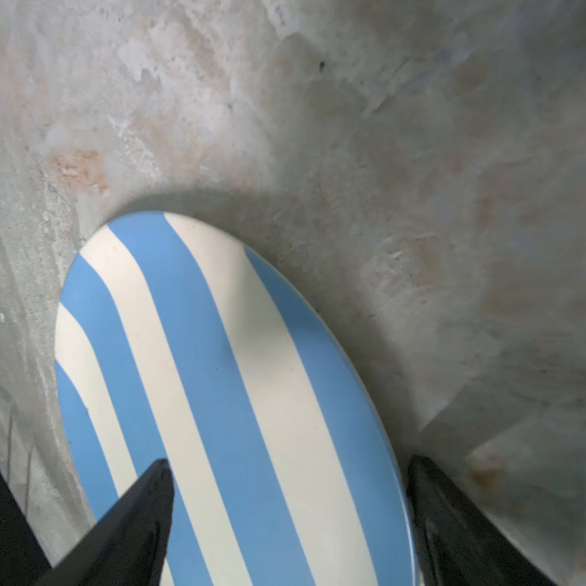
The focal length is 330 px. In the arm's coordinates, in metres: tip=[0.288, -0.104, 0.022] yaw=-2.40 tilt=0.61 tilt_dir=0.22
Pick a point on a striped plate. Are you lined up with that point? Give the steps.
Striped plate: at (206, 373)
Spot straight below the gripper: (314, 444)
Offset right in the picture ≈ -0.048 m
Offset up in the picture ≈ 0.013 m
Picture right, in the arm's axes = (cos(yaw), sin(yaw)) = (cos(-2.40), sin(-2.40)) = (-0.737, -0.675)
Picture up, in the arm's axes = (-sin(yaw), cos(yaw)) = (0.675, -0.737)
Move = offset right · picture right + offset up · picture up = -0.048 · (-0.737, -0.675) + 0.013 · (0.675, -0.737) = (0.044, 0.023) m
Goal = tip + move = (0.288, -0.104) + (0.044, 0.023) = (0.332, -0.081) m
Length of the move = √(0.044² + 0.023²) = 0.050 m
Lined up (within 0.02 m)? 0.050 ≥ 0.02, so no
